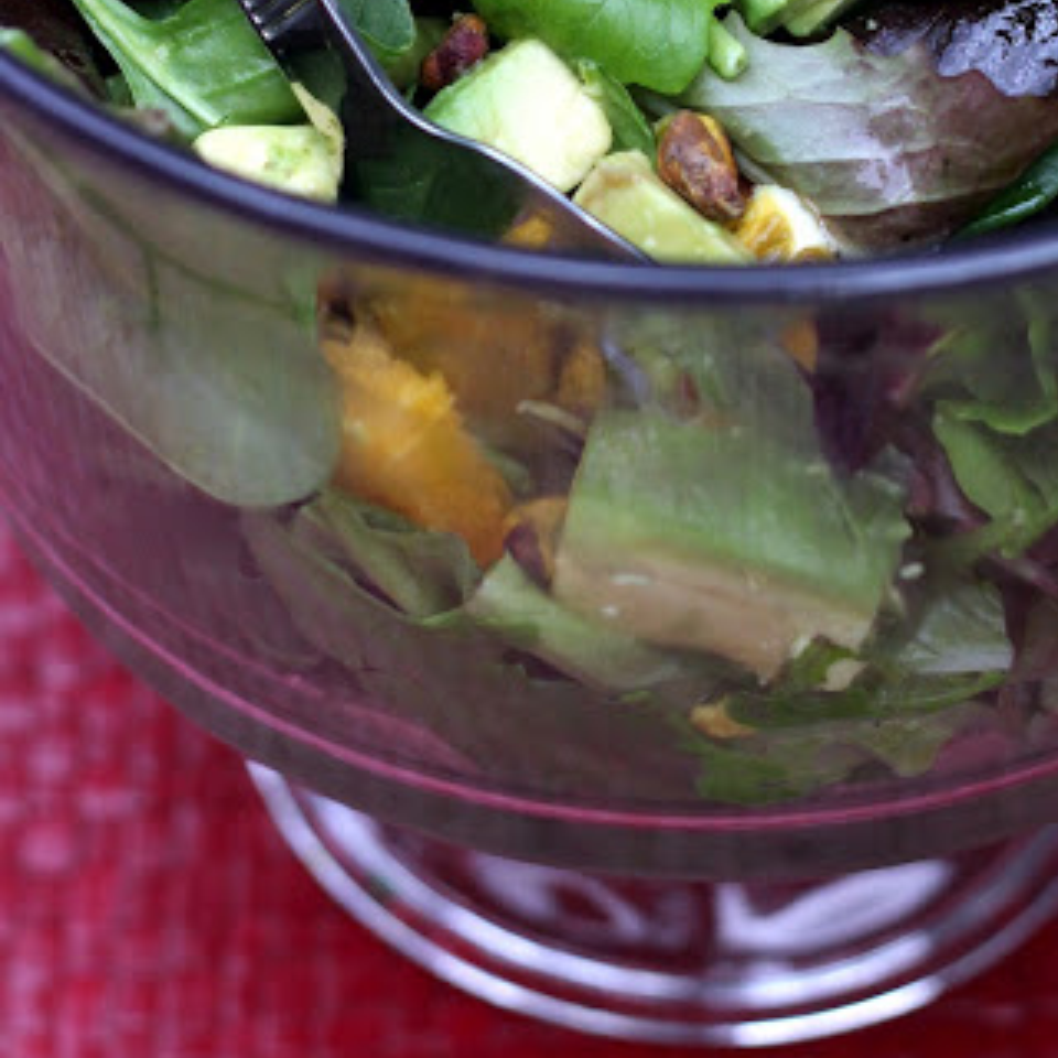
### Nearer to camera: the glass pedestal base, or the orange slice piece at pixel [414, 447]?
The orange slice piece

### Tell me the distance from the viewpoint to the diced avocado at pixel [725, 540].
Approximately 35.6 cm

